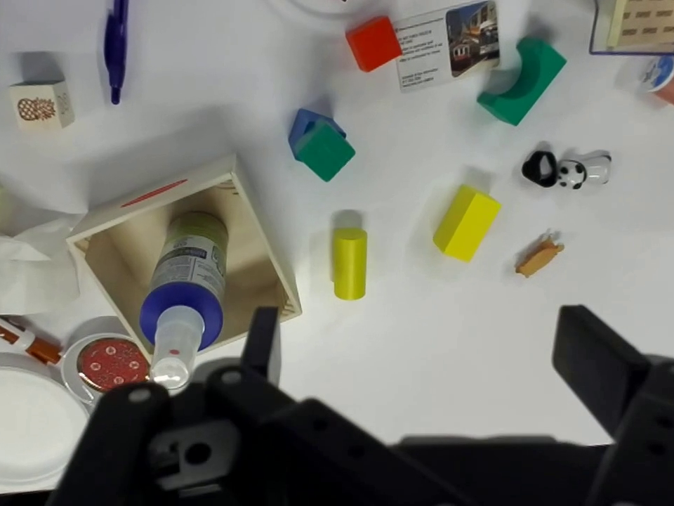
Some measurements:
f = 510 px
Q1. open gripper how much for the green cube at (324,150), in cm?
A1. 3.3

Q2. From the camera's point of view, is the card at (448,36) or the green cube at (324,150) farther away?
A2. card

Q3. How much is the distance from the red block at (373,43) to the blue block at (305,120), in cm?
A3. 7.5

